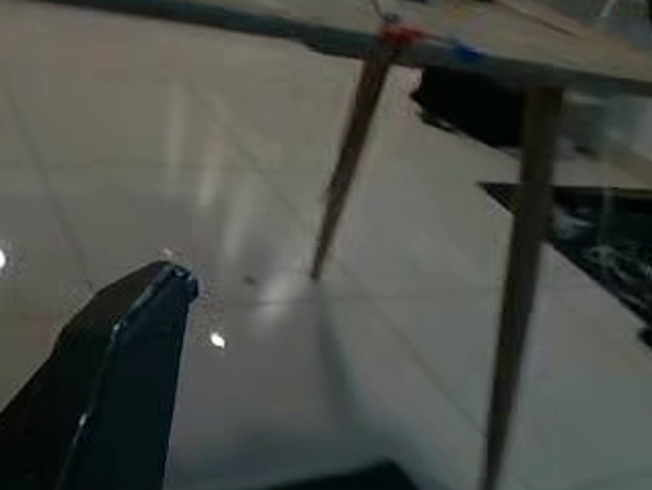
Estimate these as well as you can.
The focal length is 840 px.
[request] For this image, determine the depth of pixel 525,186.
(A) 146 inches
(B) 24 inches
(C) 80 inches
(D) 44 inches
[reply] D
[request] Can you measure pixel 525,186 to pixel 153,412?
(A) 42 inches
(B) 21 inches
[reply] A
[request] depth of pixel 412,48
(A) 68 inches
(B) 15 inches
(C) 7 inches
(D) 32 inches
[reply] D
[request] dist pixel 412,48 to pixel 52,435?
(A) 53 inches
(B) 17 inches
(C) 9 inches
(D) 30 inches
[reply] D
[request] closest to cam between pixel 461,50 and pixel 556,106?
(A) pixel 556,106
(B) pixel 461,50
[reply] B
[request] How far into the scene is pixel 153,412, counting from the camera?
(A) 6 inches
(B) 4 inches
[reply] B
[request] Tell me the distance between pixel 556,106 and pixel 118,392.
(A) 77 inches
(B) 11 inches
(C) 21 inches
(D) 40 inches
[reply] D
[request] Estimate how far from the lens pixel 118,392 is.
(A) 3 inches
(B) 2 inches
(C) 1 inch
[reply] A
